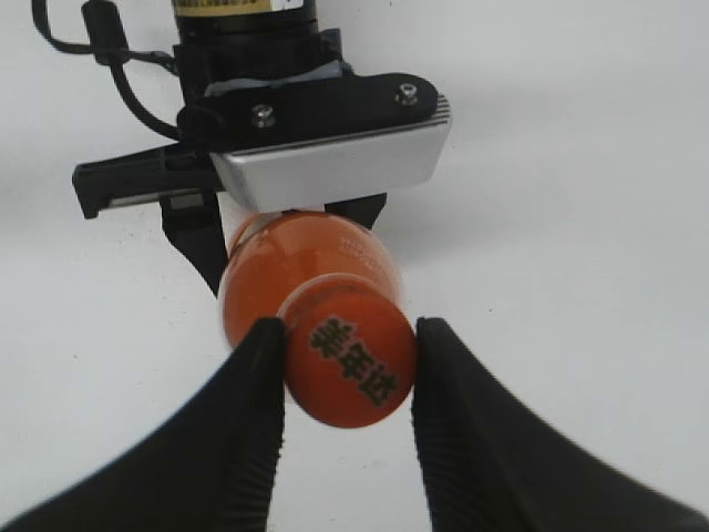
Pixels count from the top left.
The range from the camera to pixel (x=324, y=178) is 6.5 inches.
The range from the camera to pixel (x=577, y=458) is 2.8 inches.
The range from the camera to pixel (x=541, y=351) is 16.1 inches.
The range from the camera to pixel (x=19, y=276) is 12.3 inches.
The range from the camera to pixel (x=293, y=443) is 14.5 inches.
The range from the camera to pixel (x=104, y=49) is 9.0 inches.
